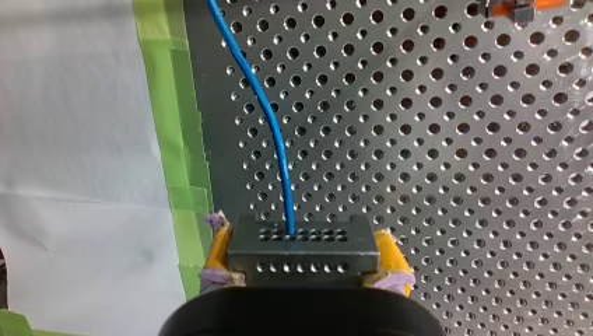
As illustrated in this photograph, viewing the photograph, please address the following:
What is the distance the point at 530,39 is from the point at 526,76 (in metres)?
0.023

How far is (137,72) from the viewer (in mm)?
339

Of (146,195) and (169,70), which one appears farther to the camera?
(146,195)

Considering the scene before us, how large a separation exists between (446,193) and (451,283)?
0.297 feet

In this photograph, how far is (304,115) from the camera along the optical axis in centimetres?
32.5

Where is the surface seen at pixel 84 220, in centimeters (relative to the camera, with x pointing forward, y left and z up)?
(43.3, 21.9, -4.2)

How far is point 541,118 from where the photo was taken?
0.292 metres

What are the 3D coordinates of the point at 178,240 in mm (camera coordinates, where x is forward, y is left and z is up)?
(411, 117, -59)

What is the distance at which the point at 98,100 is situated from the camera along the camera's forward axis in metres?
0.362

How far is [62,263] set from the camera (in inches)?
18.56

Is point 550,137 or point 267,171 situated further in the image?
point 267,171

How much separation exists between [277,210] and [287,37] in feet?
0.484

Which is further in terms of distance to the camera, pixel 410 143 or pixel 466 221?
pixel 466 221

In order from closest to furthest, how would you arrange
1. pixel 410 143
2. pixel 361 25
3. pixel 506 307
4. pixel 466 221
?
pixel 361 25 < pixel 410 143 < pixel 466 221 < pixel 506 307

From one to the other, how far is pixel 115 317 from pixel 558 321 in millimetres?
457

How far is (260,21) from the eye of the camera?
302 millimetres

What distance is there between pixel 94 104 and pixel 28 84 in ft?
0.219

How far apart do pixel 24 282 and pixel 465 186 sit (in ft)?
1.663

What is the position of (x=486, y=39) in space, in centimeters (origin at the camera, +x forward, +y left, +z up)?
(27.6, -12.2, 9.1)

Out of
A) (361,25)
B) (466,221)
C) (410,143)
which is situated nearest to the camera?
(361,25)

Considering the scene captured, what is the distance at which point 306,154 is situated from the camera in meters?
0.344

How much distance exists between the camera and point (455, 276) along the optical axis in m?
0.365

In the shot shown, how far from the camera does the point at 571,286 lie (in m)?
0.347
